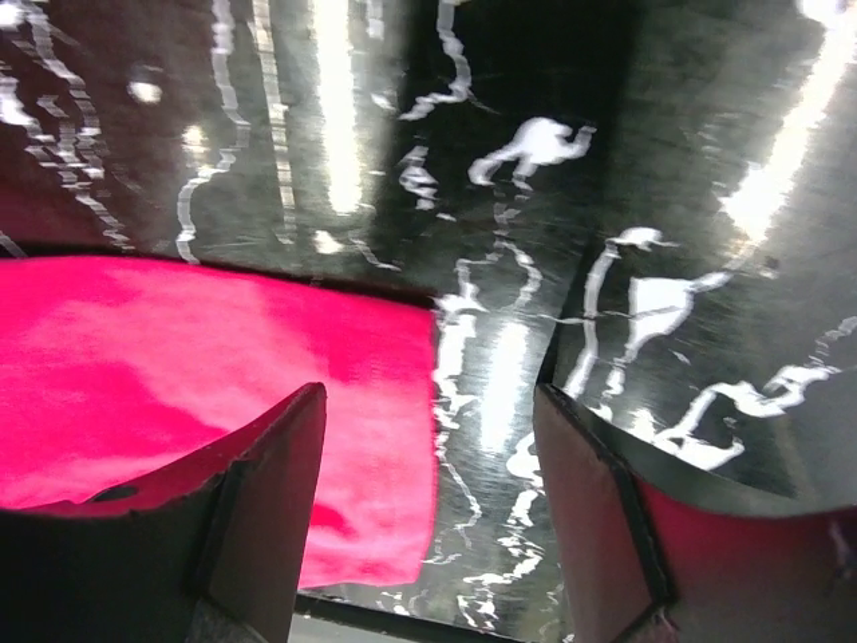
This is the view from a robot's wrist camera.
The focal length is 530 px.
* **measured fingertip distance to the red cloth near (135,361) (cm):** 9.2
